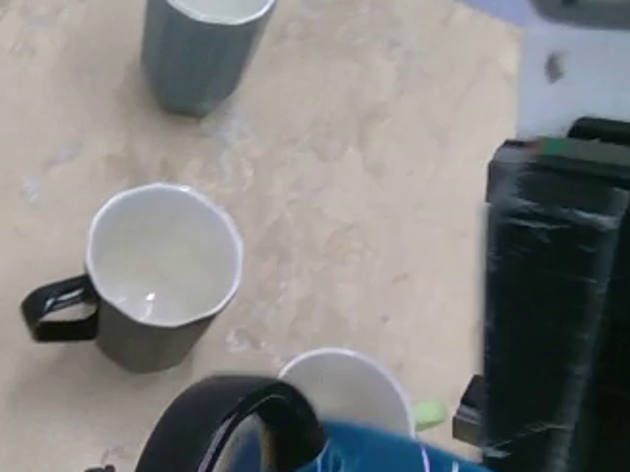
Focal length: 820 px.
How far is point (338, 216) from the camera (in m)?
0.598
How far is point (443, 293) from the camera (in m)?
0.593
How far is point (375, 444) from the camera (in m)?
0.157
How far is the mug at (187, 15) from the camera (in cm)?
51.5
